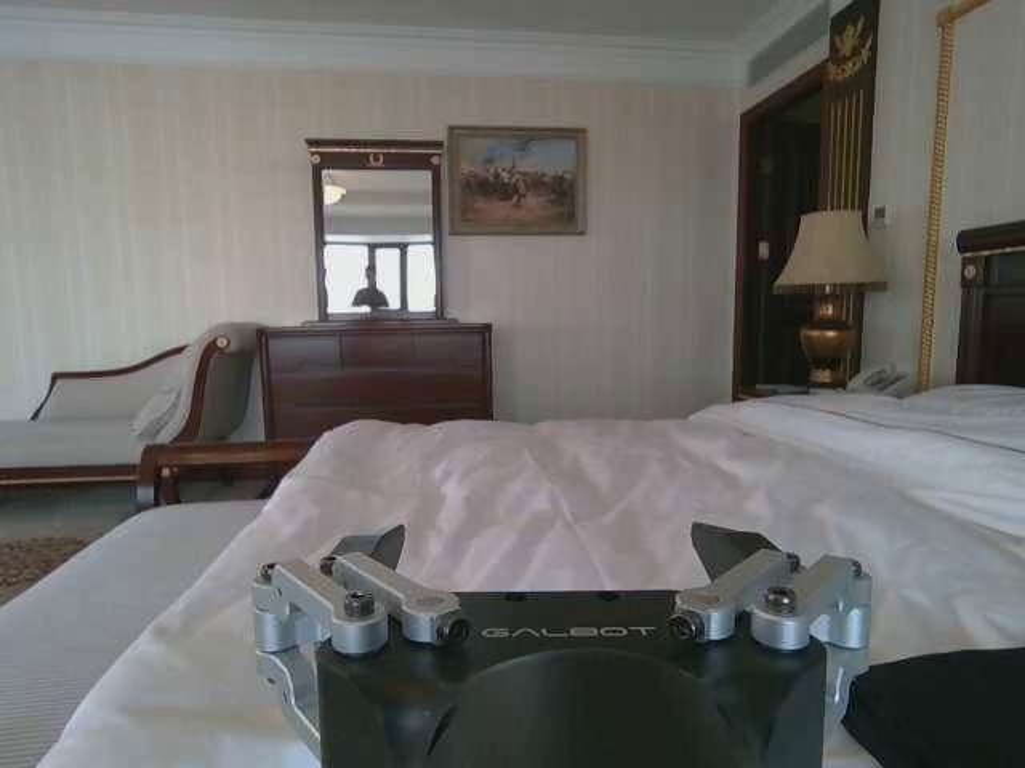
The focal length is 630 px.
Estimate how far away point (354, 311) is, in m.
3.599
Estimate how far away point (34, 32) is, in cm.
323.5
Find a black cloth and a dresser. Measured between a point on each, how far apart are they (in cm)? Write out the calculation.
Black cloth: pixel (940, 711), depth ≈ 48.6 cm
Dresser: pixel (414, 372), depth ≈ 323.0 cm
Offset in the image plane ≈ 91.8 cm
Depth offset = 323.0 - 48.6 = 274.4 cm
Straight-line distance = sqrt(offset in the image plane^2 + depth offset^2) = sqrt(91.8^2 + 274.4^2) = 289.3 cm
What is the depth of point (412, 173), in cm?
355.0
